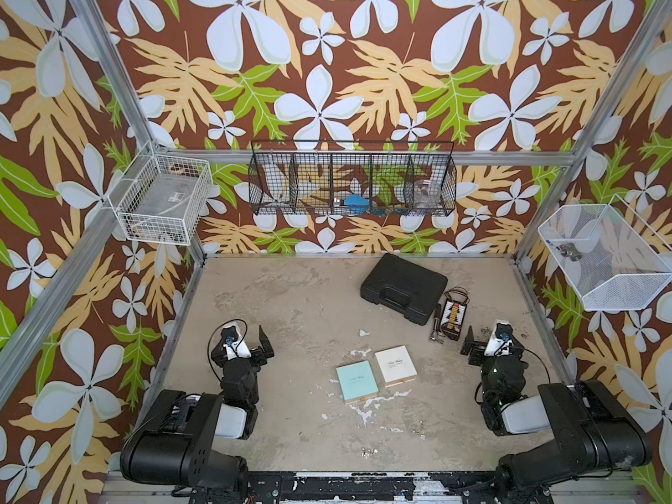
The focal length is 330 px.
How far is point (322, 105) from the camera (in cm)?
85.6
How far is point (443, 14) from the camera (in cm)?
71.1
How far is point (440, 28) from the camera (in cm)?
72.8
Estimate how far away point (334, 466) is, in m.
0.803
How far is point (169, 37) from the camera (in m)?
0.742
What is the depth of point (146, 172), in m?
0.877
